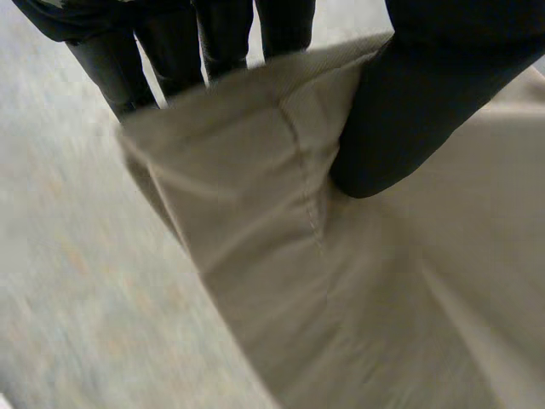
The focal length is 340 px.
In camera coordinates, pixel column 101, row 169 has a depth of 0.636 m.
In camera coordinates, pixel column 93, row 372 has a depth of 0.612 m.
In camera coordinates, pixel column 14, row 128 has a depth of 0.612 m.
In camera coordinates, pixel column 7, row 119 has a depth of 0.611 m.
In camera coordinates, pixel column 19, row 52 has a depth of 0.612 m.
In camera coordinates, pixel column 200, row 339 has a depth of 0.657 m.
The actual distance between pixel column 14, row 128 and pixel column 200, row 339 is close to 0.529 m.
